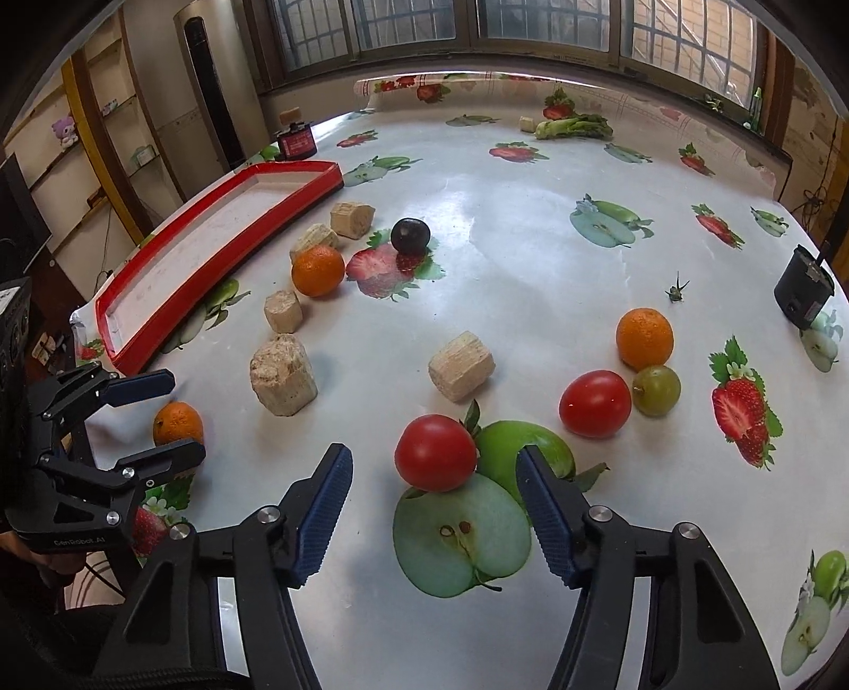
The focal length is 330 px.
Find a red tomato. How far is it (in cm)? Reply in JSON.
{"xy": [435, 453], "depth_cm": 12.1}
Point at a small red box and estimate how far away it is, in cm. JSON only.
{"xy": [296, 142], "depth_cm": 38.3}
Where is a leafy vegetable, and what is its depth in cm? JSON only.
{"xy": [573, 127], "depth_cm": 36.6}
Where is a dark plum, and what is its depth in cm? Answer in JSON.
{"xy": [410, 235], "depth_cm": 21.2}
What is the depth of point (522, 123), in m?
0.385
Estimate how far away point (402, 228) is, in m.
0.213
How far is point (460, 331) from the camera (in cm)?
18.3
